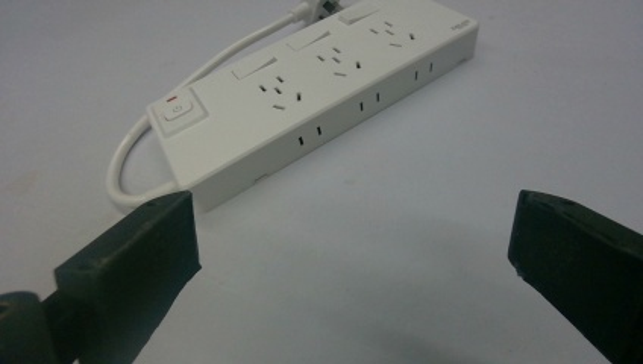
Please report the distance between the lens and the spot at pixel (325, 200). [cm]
18 cm.

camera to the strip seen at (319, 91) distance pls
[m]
0.20 m.

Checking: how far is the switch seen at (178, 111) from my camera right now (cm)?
20 cm.

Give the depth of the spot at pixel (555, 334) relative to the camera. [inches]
5 in.

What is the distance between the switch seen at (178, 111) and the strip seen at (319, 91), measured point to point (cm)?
9 cm.

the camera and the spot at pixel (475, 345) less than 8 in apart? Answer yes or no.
Yes.

